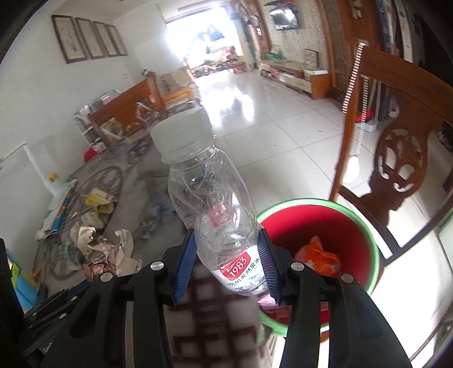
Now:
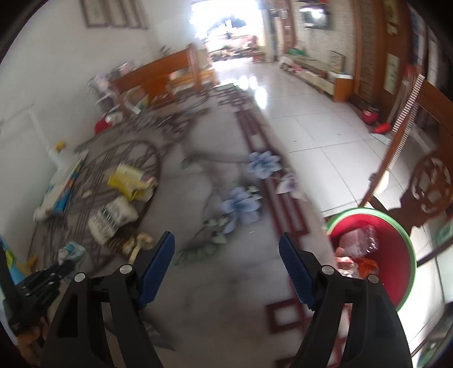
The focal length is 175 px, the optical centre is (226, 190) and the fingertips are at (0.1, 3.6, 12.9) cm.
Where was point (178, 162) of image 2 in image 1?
[133, 181]
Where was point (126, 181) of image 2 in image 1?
[95, 200]
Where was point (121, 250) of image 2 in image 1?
[93, 253]
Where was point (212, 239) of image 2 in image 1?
[142, 236]
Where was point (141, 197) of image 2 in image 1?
[106, 211]
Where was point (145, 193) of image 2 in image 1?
[109, 207]
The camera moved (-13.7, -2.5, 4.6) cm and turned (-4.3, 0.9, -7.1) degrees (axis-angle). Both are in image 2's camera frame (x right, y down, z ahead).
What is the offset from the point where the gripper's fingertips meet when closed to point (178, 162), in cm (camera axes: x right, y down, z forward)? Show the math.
Match in image 1: (133, 181)
Lens distortion: too large to triangulate
Depth ≈ 33.9 cm
Right of the camera ≈ -9.8 cm
Down from the camera ≈ -5.7 cm
Offset = (right, down, depth) - fingertips = (-9.8, -5.7, 33.9) - (0.1, 3.6, 12.9) = (-9.9, -9.3, 21.0) cm
Between the fingers? no
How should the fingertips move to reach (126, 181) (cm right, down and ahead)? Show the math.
Match in image 1: (95, 200)
Lens distortion: too large to triangulate
Depth ≈ 27.9 cm
Right of the camera ≈ -18.1 cm
Down from the camera ≈ -1.7 cm
Offset = (right, down, depth) - fingertips = (-18.1, -1.7, 27.9) - (0.1, 3.6, 12.9) = (-18.2, -5.3, 15.0) cm
Between the fingers? no
